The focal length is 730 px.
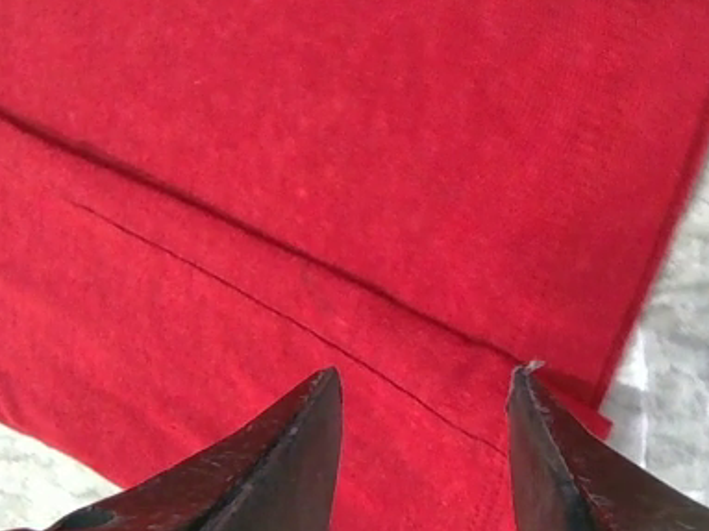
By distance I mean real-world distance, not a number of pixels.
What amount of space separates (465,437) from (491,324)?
0.036 meters

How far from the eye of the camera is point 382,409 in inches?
8.39

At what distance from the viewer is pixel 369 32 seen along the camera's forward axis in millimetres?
178

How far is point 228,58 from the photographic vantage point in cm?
19.8

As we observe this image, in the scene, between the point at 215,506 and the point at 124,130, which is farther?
the point at 124,130

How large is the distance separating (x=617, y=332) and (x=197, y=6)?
5.36 inches

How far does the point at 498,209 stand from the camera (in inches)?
7.00

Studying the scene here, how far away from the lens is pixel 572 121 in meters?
0.163

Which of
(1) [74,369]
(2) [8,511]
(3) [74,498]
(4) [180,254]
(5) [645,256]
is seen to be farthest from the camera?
(2) [8,511]

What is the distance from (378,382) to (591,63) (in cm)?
10.5

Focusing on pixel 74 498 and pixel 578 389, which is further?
pixel 74 498

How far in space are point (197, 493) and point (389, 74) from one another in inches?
4.76

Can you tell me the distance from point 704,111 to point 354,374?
0.118 metres

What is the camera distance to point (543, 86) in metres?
0.163

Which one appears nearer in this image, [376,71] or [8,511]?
[376,71]

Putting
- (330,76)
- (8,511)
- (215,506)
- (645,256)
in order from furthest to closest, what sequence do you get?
1. (8,511)
2. (330,76)
3. (645,256)
4. (215,506)

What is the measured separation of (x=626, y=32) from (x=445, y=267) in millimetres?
72

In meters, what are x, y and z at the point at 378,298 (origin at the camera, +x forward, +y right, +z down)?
(0.201, 0.007, 0.009)

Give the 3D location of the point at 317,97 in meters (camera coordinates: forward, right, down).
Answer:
(0.190, -0.009, -0.043)

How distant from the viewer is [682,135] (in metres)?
0.152

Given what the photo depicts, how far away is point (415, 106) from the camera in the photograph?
179mm

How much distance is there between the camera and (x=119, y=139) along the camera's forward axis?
0.734ft

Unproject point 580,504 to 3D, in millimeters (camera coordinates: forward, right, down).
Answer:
(78, 25, 27)
